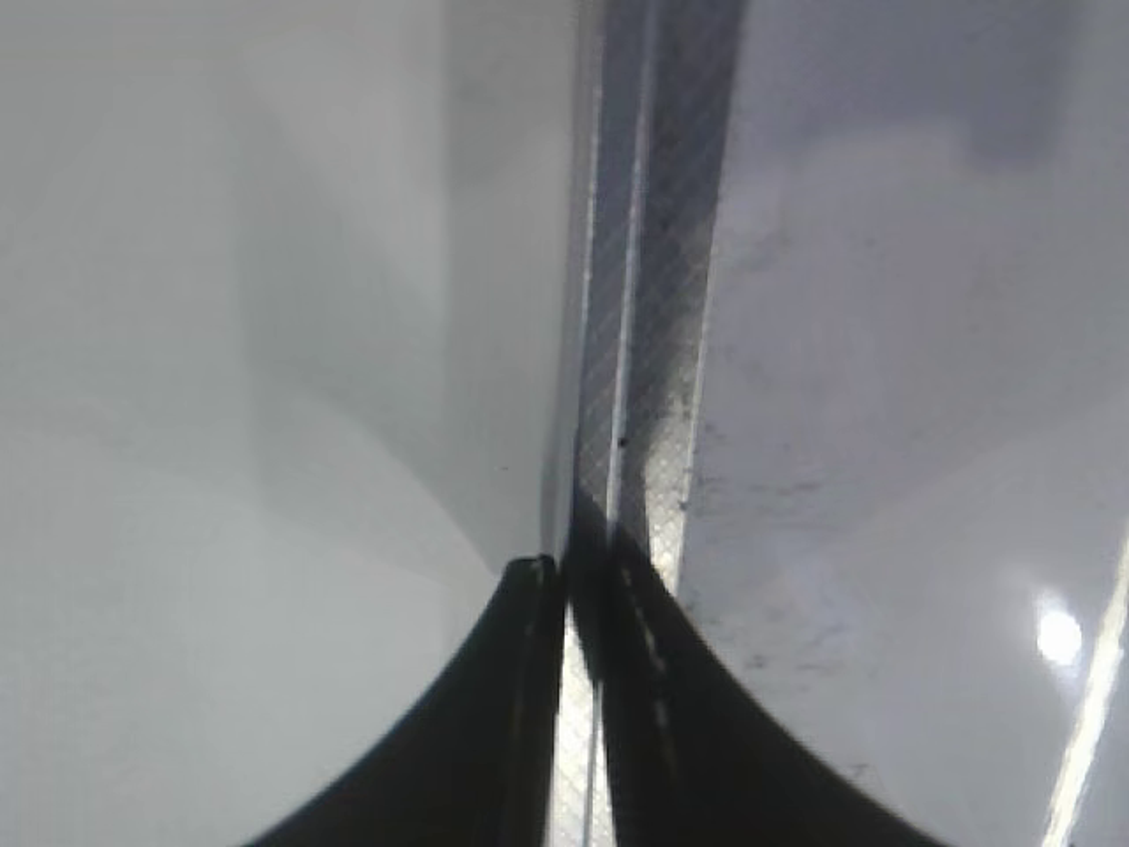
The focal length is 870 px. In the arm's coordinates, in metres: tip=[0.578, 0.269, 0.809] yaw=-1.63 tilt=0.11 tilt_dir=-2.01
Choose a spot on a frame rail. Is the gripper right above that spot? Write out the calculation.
Frame rail: pixel (644, 353)
Where the gripper would land: (577, 611)
Error right in the image ≈ 0.008 m
Error up in the image ≈ 0.042 m
Image right, in the arm's axes = (cos(yaw), sin(yaw)) = (cos(-1.63), sin(-1.63)) = (-0.059, -0.998)
Image up, in the arm's axes = (-sin(yaw), cos(yaw)) = (0.998, -0.059)
Move = error right * image right + error up * image up = 0.008 * (-0.059, -0.998) + 0.042 * (0.998, -0.059) = (0.041, -0.010) m
New position = tip + move = (0.578, 0.269) + (0.041, -0.010) = (0.619, 0.259) m
Length of the move = sqrt(0.041^2 + (-0.010)^2) = 0.042 m
Lined up (within 0.02 m)? 0.042 >= 0.02, so no
